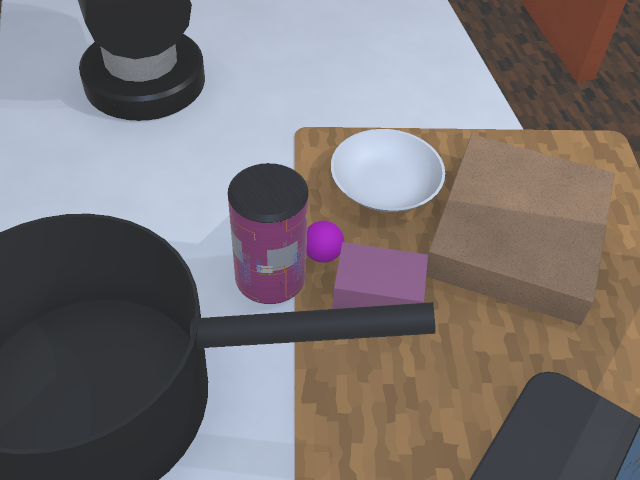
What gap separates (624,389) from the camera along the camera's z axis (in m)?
0.63

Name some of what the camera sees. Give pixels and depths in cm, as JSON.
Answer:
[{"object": "bowl", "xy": [387, 170], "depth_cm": 77.9}, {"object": "ball", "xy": [324, 241], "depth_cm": 67.3}]

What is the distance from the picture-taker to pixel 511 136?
32.55 inches

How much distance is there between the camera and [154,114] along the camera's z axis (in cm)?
81.6

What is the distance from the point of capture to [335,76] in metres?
0.89

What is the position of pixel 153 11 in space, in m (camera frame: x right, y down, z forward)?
(-0.167, -0.229, 0.735)

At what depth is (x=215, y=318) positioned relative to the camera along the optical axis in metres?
0.52

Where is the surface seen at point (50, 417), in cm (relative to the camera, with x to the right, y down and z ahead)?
(-21.7, 14.3, 59.0)

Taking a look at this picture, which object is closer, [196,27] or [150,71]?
[150,71]

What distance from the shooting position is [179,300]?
0.61 meters

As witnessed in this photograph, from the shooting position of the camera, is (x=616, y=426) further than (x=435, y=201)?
No

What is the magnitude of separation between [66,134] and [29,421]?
1.128ft

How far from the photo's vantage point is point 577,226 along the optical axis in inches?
27.28

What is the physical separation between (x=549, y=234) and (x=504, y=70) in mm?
1881

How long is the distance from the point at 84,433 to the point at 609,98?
86.31 inches

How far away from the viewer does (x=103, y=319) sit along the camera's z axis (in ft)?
2.13

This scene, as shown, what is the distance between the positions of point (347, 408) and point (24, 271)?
290 millimetres

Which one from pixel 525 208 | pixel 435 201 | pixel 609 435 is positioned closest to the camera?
pixel 609 435
